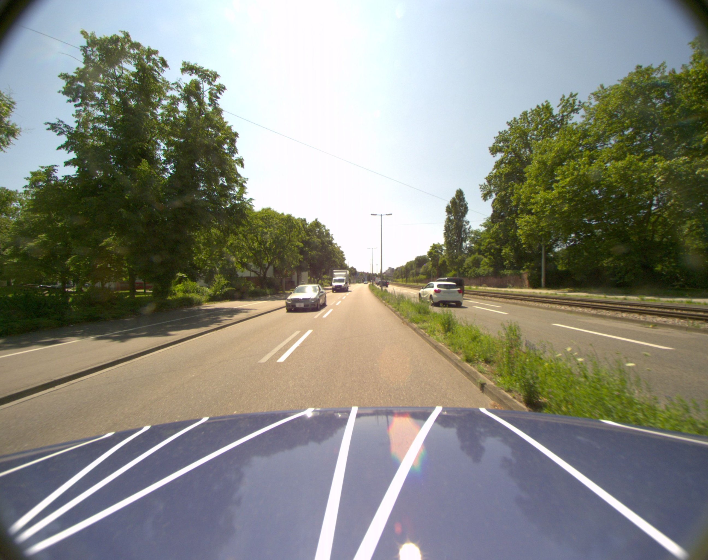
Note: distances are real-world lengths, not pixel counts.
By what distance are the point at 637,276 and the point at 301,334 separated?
35140 millimetres

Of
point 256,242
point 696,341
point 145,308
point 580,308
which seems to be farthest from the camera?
point 256,242

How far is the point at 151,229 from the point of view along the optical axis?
12412 millimetres

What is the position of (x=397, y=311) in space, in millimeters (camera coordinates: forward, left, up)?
(11603, -1937, -1330)

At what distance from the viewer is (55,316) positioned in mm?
8233

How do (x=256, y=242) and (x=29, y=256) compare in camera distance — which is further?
(x=29, y=256)

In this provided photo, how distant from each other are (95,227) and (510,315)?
64.5 feet

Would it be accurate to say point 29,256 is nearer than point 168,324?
No

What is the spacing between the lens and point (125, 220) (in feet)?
33.0

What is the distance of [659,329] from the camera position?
8.35 m

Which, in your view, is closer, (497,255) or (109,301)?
(109,301)

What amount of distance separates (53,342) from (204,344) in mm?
4082

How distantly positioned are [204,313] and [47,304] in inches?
205

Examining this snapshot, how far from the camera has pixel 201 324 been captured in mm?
9601

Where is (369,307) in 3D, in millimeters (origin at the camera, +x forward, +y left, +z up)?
(15117, -866, -1480)

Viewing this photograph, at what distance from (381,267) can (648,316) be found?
64.0 ft

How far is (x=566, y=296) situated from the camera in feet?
66.4

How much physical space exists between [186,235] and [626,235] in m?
35.9

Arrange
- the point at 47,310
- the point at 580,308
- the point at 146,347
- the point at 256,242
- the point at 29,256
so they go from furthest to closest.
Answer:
the point at 29,256
the point at 256,242
the point at 580,308
the point at 47,310
the point at 146,347

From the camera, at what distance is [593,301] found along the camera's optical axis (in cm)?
1686

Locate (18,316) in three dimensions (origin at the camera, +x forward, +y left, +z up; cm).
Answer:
(752, 1020, -102)

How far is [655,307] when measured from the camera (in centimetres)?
1354

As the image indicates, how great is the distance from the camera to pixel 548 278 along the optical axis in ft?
105
